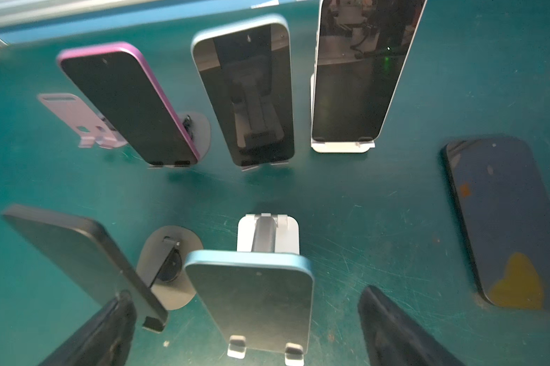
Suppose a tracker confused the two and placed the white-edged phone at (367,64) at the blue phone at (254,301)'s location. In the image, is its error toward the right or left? Left
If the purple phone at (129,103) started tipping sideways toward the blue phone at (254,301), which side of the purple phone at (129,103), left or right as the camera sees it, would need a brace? Right
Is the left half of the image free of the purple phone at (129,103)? No
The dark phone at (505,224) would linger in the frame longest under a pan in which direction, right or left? Right
